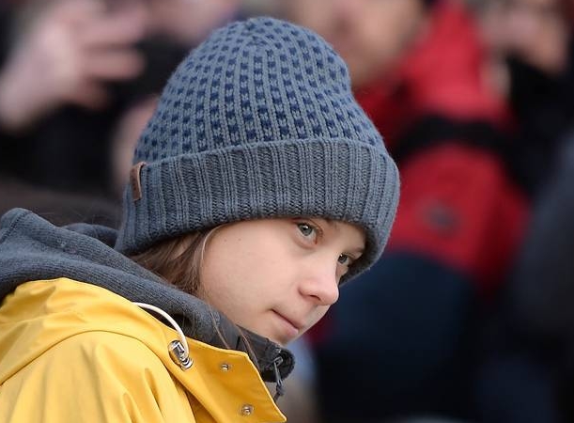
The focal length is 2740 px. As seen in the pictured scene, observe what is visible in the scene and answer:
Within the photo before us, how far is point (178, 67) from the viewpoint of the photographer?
5098 mm

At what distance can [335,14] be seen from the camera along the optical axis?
35.0 ft

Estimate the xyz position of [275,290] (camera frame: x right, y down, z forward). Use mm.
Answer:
(-19, 135, 4648)

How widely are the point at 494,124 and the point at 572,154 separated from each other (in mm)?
956

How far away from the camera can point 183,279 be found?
473 cm

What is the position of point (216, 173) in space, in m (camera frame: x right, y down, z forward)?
(-0.12, -0.07, 4.75)

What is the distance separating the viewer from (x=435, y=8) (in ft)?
35.0

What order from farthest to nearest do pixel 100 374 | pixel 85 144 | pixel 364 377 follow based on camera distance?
pixel 85 144 > pixel 364 377 > pixel 100 374

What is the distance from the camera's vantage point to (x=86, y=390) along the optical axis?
4141mm

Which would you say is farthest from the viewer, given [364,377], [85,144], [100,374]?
[85,144]

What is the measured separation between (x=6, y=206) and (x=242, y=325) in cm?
257

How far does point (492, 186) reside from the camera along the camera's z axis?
373 inches

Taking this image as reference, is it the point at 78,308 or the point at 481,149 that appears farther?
the point at 481,149

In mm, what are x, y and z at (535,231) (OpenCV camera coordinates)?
(806, 65, 8873)

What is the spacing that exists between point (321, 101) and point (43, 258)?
0.60 metres

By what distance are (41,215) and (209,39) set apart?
0.51m

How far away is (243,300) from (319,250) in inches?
6.5

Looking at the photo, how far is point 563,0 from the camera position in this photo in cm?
1085

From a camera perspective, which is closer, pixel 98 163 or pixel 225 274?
pixel 225 274

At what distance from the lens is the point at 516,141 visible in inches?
388

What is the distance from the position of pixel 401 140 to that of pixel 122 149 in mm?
1138

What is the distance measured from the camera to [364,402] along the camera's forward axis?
923cm

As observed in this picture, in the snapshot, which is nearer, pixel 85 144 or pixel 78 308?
pixel 78 308
